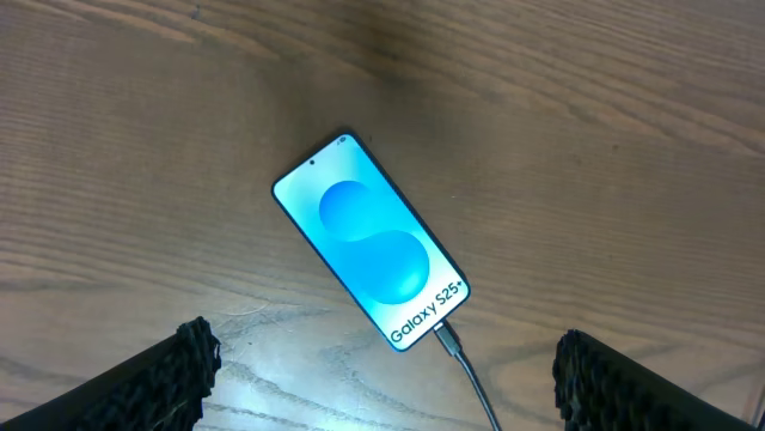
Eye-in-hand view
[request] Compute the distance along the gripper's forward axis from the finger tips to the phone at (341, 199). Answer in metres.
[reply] 0.190
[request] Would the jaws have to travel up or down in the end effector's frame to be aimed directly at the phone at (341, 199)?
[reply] down
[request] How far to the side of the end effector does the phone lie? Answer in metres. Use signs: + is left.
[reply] 0.032
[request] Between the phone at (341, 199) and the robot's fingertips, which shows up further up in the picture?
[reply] the phone at (341, 199)
